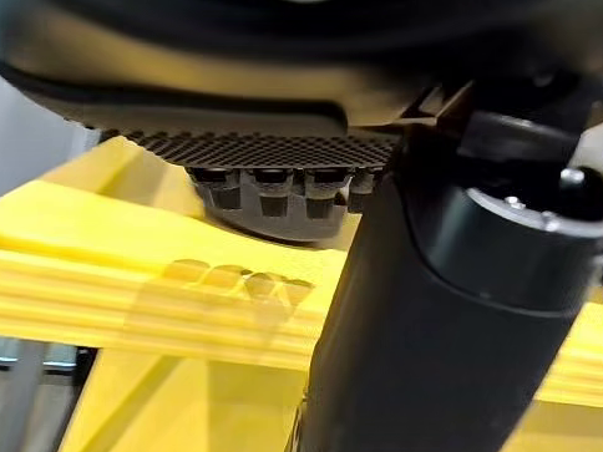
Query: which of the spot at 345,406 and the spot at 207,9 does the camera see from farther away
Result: The spot at 345,406.
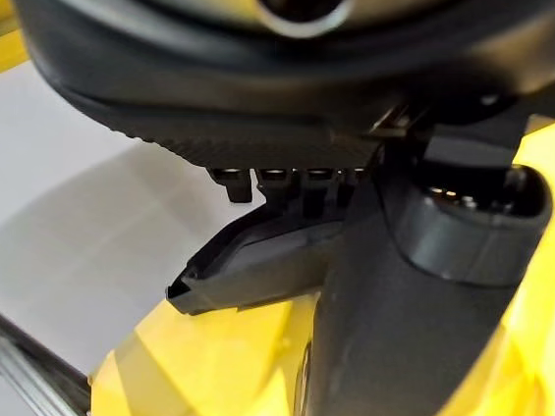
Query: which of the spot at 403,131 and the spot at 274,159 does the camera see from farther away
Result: The spot at 274,159.
